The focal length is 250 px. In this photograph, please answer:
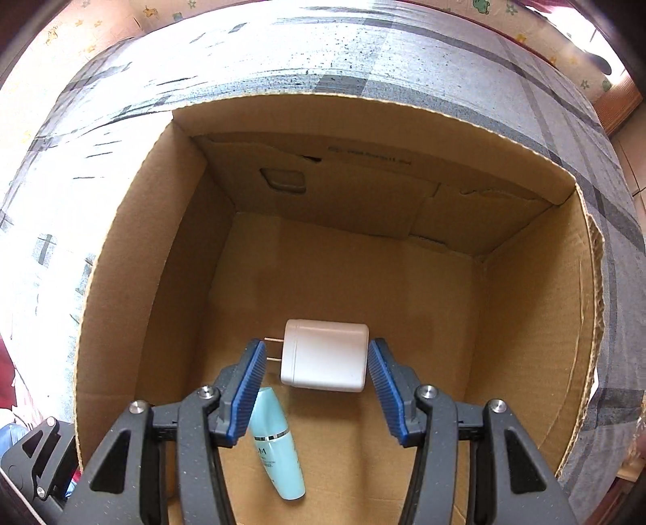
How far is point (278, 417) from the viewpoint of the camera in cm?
14.1

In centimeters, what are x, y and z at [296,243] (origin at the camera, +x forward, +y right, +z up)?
(18.7, -1.7, 2.8)

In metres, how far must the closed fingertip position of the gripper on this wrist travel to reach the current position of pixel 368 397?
0.061

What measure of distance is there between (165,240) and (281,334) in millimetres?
100

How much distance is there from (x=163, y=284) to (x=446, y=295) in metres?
0.189

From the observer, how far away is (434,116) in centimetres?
7.4

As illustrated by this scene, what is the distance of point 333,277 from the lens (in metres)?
0.178

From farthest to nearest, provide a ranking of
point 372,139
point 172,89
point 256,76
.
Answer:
point 172,89, point 256,76, point 372,139

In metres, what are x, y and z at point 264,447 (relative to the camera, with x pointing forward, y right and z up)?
(0.130, -0.034, -0.106)

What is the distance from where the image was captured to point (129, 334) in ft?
0.322

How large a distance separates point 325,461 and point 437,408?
0.126m

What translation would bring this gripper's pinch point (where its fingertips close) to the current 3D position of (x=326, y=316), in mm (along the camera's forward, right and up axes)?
(43, 4, 11)

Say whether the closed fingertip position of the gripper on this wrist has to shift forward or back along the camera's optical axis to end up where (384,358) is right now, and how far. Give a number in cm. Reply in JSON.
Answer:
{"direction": "back", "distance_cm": 3.1}

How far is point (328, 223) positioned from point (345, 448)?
0.166 metres

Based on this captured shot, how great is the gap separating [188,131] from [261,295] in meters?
0.123

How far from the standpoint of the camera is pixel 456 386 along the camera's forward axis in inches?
5.89

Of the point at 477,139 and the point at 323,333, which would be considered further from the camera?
the point at 323,333

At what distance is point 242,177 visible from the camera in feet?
0.488

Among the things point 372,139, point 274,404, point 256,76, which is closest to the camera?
point 372,139

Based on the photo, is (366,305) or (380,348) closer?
(380,348)

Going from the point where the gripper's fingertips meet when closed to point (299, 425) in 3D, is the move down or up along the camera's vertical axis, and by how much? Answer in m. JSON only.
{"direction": "down", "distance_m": 0.066}

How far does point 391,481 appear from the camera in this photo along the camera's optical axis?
0.448ft

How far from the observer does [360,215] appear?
0.528 ft

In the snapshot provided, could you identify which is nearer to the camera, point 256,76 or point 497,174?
point 497,174

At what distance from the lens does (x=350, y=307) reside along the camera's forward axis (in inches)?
6.76

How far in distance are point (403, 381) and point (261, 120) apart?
127 mm

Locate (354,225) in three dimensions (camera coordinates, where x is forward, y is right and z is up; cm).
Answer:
(17.6, 2.6, 3.9)
